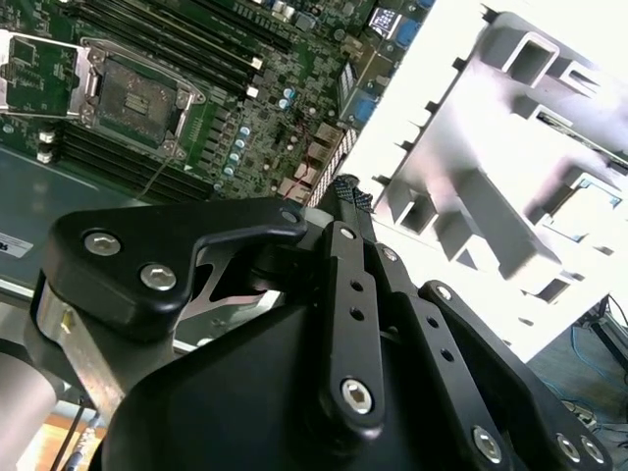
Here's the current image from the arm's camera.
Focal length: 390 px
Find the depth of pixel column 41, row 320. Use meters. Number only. 0.081
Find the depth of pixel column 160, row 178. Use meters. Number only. 0.360
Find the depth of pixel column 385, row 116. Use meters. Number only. 0.346
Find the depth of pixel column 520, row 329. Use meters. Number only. 0.479
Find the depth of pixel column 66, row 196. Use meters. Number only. 0.336
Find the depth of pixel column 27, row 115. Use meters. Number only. 0.333
